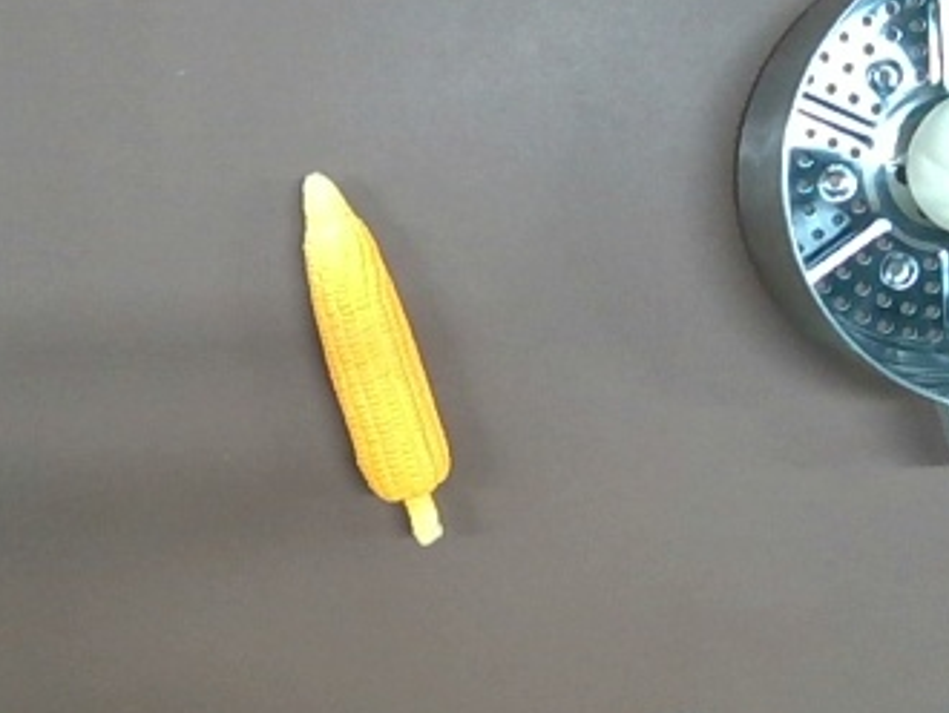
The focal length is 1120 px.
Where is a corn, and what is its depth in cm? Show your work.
Location: (375, 366)
Endpoints: (314, 178), (431, 542)
Apparent size = sqrt((431 - 314)^2 + (542 - 178)^2) = 382 px
Real size ≈ 20.8 cm
Depth = focal length * real size / apparent size = 1120 * 20.8 / 382 = 61.0 cm
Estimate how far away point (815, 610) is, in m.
0.639
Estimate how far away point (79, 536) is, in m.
0.642
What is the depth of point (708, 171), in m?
0.601
